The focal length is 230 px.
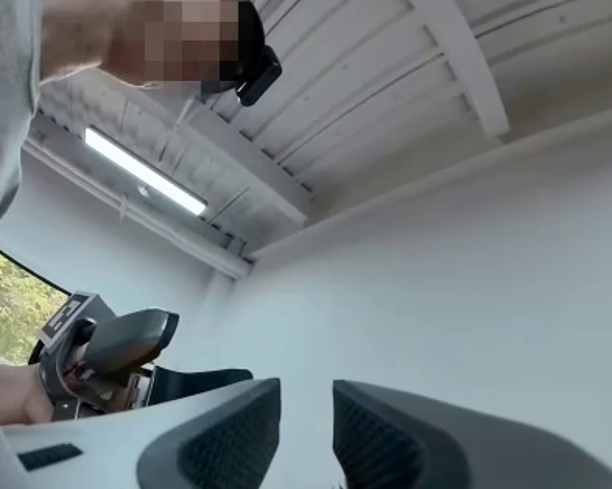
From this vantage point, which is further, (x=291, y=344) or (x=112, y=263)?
(x=112, y=263)

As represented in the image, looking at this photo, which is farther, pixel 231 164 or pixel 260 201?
pixel 260 201

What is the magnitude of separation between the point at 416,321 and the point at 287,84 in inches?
65.34

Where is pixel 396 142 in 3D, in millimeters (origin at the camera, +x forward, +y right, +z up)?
(1607, 656, 751)

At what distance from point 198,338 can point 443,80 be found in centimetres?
352.3

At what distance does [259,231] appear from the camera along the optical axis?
297.1cm

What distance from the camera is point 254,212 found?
2.68 metres

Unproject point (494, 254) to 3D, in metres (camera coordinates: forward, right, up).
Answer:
(0.975, 0.921, -0.033)

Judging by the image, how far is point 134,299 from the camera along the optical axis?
256.8cm

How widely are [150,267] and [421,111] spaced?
337.0 cm

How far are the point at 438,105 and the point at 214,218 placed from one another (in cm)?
272.5

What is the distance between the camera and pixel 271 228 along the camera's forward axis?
2725 millimetres

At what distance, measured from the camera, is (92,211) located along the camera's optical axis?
2.39m

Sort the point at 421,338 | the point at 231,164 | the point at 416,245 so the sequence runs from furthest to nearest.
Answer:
the point at 231,164
the point at 416,245
the point at 421,338

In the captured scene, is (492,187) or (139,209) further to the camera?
(139,209)

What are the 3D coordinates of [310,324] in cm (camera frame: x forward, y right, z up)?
(164.0, 3.6, -58.3)

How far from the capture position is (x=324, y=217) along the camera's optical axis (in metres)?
2.00

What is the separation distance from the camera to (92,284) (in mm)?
2273

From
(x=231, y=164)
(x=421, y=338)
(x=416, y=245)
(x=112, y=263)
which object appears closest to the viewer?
(x=421, y=338)

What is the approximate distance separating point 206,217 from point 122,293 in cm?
149.3

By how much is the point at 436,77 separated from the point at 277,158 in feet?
4.38

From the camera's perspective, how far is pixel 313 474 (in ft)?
3.17

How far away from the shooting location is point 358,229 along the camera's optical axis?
1763 mm
